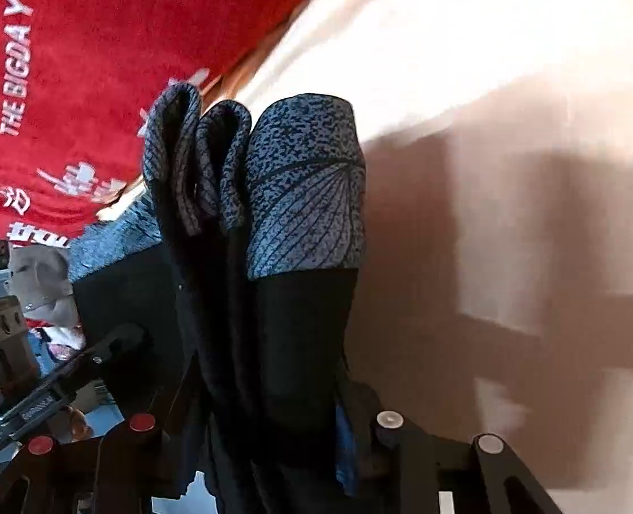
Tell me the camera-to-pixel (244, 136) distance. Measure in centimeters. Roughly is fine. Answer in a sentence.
The range from the camera to pixel (244, 136) is 11 centimeters.

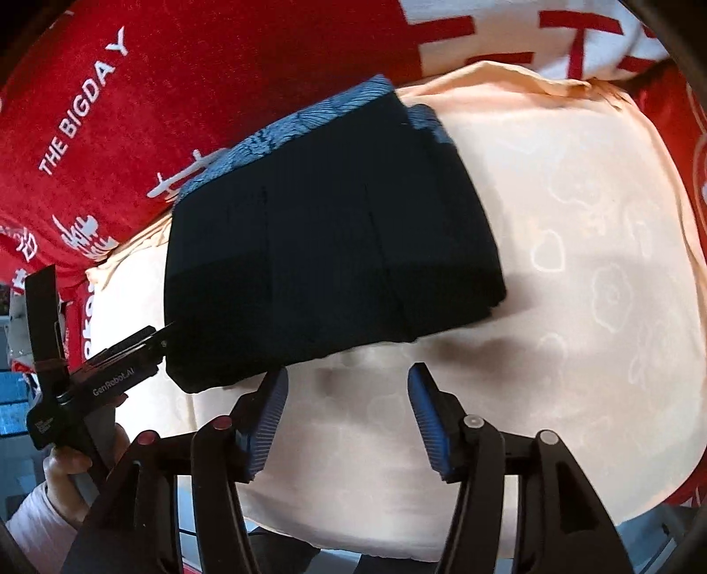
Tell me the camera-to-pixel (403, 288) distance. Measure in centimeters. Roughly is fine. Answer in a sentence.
The range from the camera to pixel (403, 288) is 14 centimeters.

